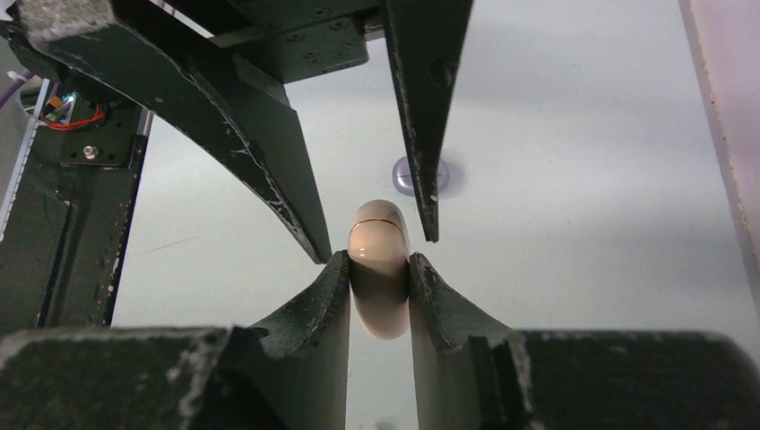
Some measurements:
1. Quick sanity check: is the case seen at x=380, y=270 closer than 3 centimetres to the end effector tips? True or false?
True
